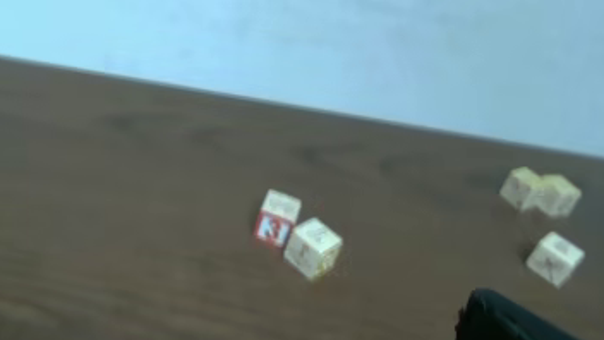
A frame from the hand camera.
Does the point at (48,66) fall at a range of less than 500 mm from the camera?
No
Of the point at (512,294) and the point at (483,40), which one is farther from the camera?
The farther one is the point at (483,40).
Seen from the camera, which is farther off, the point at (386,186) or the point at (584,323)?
The point at (386,186) lies farther out.
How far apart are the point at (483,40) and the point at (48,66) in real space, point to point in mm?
They're about 502 mm apart.
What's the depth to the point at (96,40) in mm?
Around 594 mm.
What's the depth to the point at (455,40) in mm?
Looks like 662 mm.
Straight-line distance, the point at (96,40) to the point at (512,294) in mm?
Somewhere around 482 mm.
